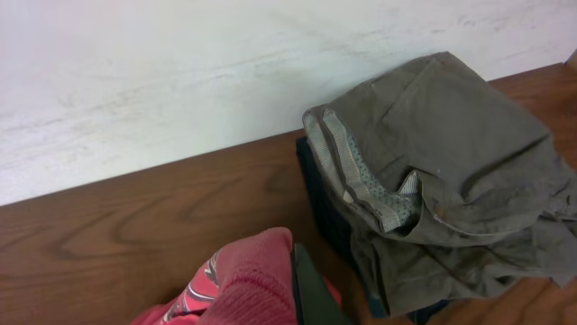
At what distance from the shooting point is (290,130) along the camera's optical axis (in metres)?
0.499

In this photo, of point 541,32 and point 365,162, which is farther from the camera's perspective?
point 541,32

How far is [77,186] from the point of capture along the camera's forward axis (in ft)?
1.614

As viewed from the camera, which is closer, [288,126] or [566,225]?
[566,225]

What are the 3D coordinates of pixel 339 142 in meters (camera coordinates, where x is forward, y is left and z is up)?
(0.344, -0.063, 0.022)

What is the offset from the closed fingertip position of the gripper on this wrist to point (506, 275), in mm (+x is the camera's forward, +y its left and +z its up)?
(164, -197, -67)

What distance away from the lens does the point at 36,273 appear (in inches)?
16.34

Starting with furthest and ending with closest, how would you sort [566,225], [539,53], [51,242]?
[539,53], [51,242], [566,225]

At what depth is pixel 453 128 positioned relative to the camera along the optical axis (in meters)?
0.341

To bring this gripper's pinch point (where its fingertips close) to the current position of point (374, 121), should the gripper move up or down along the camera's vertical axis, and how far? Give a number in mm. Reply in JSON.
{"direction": "up", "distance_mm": 82}

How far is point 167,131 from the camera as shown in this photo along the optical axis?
43.9 centimetres

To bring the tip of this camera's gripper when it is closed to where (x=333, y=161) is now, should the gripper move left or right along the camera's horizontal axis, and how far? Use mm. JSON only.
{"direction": "right", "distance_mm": 57}

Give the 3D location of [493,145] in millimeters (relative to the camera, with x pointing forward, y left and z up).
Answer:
(332, -238, 18)

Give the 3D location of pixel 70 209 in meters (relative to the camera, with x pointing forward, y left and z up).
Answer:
(0.468, 0.347, -0.079)

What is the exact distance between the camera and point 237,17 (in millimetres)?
325

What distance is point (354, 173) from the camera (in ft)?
1.134

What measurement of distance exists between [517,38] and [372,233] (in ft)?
1.301

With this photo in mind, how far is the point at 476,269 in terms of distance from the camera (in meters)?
0.258

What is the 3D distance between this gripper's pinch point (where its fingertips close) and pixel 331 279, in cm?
29.7

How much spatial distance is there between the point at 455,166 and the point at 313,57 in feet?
0.729

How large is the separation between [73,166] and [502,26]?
2.223 feet

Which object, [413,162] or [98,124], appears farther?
[98,124]

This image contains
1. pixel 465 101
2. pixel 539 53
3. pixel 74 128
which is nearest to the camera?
pixel 465 101

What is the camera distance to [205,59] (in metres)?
0.357

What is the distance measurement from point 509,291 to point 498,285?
4.67 inches

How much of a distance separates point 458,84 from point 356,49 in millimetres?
135

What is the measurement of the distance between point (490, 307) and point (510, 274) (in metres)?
0.103
